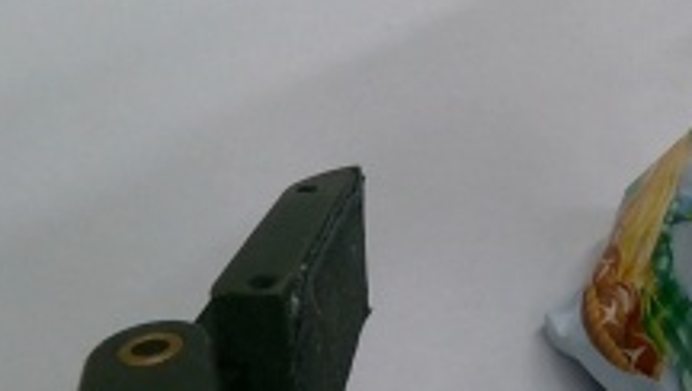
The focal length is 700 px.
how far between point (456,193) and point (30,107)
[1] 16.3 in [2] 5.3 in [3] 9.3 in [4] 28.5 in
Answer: [2] 5.3 in
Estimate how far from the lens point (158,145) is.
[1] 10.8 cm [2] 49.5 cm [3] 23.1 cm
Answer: [3] 23.1 cm
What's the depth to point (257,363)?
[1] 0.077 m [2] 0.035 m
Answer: [1] 0.077 m
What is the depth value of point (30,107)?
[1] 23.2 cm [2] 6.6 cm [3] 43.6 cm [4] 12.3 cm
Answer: [1] 23.2 cm
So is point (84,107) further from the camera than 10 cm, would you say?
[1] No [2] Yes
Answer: [2] Yes
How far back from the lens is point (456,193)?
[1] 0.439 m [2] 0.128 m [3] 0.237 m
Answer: [3] 0.237 m
